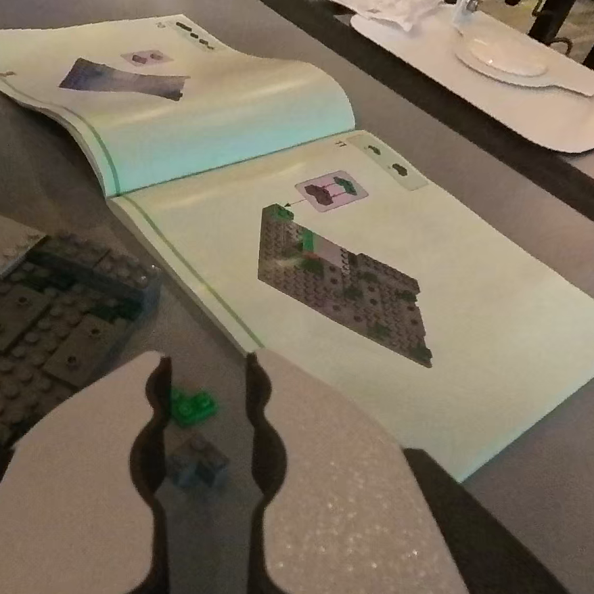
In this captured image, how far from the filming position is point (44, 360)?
0.610 ft

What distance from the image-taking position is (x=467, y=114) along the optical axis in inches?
17.33

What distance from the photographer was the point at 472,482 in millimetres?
202

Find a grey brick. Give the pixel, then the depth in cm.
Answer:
(198, 463), 17.1 cm

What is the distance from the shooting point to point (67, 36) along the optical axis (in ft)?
1.28

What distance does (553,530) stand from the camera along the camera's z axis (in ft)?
0.64
